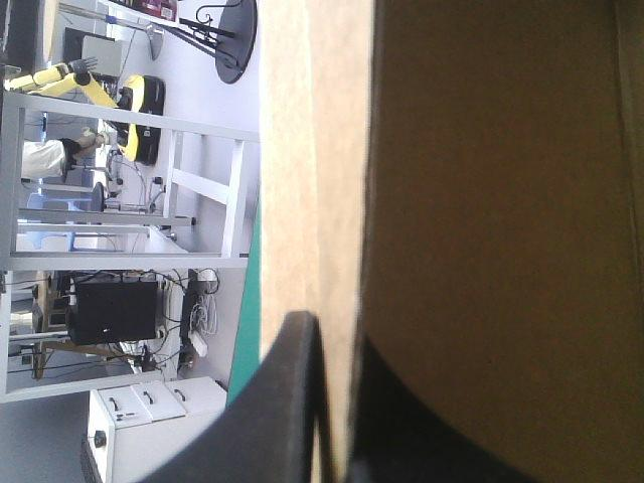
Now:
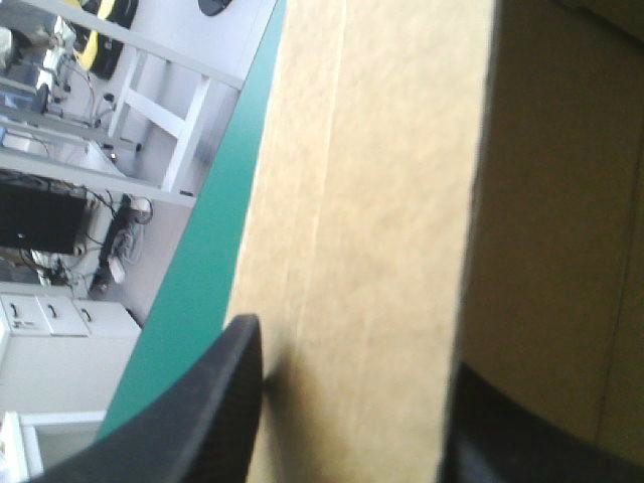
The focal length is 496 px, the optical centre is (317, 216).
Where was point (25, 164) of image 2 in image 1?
[96, 261]
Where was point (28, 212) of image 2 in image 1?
[108, 307]
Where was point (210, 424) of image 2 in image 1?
on the gripper
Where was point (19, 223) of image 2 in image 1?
[102, 318]
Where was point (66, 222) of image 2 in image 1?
[144, 308]
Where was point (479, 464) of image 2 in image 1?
on the gripper
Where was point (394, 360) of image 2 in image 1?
moved
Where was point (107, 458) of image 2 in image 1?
on the gripper
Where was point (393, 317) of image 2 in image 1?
moved
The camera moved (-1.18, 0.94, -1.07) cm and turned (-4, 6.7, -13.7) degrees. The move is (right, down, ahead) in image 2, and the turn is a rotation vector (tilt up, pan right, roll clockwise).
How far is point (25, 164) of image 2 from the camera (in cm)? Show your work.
Match in image 1: (96, 261)
Lens distortion: small
With the camera's turn undone = (96, 261) rotated by (4, -6.7, 13.7) degrees = (22, 164)
Shift in x = 22 - 25 = -3 px, too small to triangulate
Estimated depth ≈ 133.6 cm
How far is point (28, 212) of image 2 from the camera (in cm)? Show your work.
Match in image 1: (108, 307)
Lens distortion: small
With the camera's turn undone = (108, 307) rotated by (4, -6.7, 13.7) degrees = (25, 215)
Shift in x = 25 - 28 = -3 px, too small to triangulate
Estimated depth ≈ 227.1 cm
